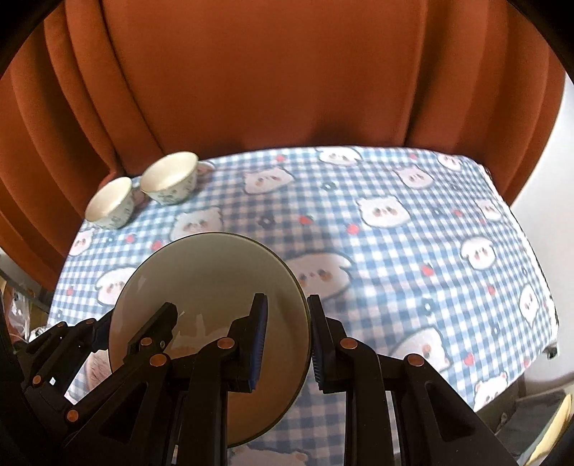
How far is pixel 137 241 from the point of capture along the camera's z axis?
0.352 metres

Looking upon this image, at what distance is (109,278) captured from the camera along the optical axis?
0.305m

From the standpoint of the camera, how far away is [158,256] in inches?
5.17

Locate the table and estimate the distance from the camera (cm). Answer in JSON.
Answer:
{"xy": [394, 251], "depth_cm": 32.0}

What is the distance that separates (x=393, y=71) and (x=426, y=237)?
1.143 ft

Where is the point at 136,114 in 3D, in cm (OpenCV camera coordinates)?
(-31.9, -27.9, 32.9)

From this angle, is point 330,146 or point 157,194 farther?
point 330,146

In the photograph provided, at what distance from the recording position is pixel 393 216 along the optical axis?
14.26 inches

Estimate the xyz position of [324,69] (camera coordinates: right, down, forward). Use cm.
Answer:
(7.6, -34.4, 32.6)

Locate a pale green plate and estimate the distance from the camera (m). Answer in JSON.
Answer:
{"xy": [208, 280], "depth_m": 0.136}

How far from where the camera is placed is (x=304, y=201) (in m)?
0.387

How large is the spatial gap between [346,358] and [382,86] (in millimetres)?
504

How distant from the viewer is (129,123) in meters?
0.336

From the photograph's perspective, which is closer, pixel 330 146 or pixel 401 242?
pixel 401 242

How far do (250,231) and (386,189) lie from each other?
0.920 ft

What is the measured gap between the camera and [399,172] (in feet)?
1.449

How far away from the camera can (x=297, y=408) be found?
203 millimetres

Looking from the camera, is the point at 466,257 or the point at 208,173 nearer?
the point at 466,257

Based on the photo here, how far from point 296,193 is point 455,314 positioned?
1.133 ft
